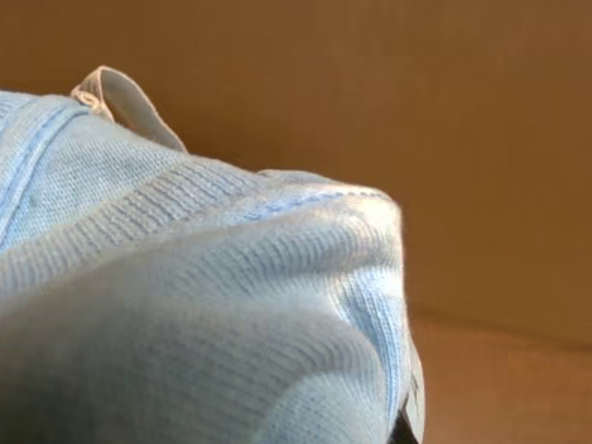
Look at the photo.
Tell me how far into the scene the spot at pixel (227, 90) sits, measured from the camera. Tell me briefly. Close to 11.0 inches.
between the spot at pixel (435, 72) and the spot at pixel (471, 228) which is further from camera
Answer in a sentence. The spot at pixel (471, 228) sits farther back.
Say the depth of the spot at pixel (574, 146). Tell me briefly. 11.1 inches or so.
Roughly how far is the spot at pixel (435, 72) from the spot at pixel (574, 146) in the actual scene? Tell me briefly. Roughly 4.0 inches.
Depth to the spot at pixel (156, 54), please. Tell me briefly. Somewhere near 10.5 inches.
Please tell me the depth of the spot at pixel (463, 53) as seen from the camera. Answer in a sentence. Its depth is about 9.6 inches.
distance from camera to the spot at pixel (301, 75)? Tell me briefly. Around 10.5 inches.
